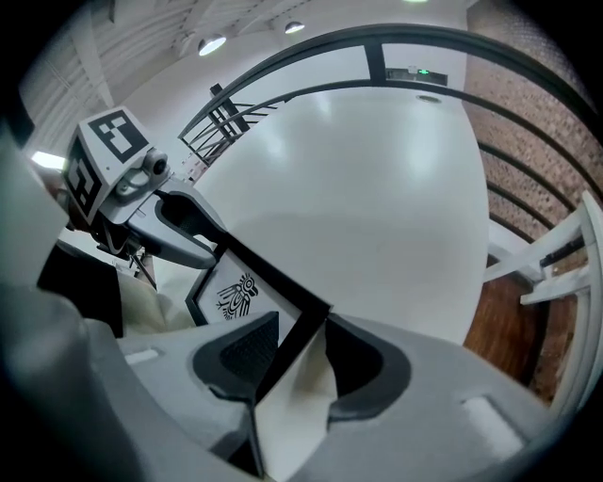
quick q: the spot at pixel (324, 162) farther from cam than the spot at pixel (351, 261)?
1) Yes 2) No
1)

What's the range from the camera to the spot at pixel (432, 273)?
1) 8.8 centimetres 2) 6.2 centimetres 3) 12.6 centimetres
1)

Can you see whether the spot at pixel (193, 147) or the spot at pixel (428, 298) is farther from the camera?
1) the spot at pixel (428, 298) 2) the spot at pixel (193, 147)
2)

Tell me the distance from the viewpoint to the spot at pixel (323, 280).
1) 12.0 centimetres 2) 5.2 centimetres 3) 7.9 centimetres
1)

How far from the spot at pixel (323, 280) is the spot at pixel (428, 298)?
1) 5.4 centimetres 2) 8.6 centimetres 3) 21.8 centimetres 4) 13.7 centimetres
2)

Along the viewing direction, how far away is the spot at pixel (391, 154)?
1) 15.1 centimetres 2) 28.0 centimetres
1)

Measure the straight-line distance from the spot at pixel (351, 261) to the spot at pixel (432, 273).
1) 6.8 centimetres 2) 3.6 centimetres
1)

